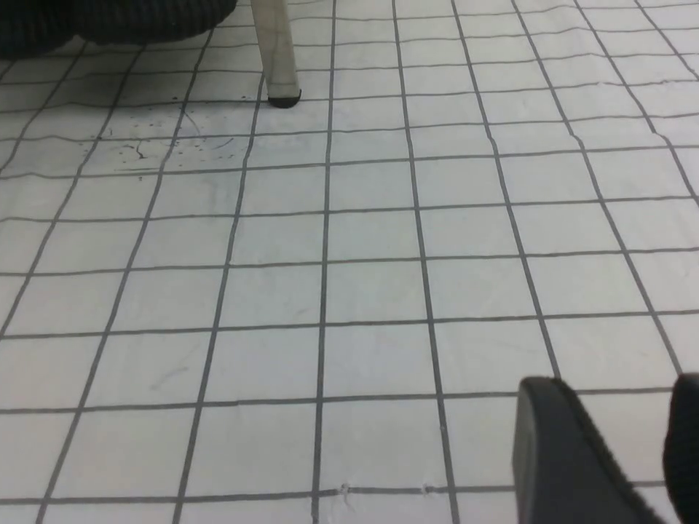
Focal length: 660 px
From where this photo was taken, how far away is the point at x=237, y=51? (Unit: cm) Digits only.
49.6

From where this photo was taken, how far away is the black heels at x=65, y=22? (Unit: cm) Digits only.
41.0

From where this photo was taken, how far away is the point at x=656, y=469? (Unit: cm) Digits only.
24.5

From where this photo was taken, how far away is the point at x=191, y=444? (Unit: cm) Digits only.
26.0

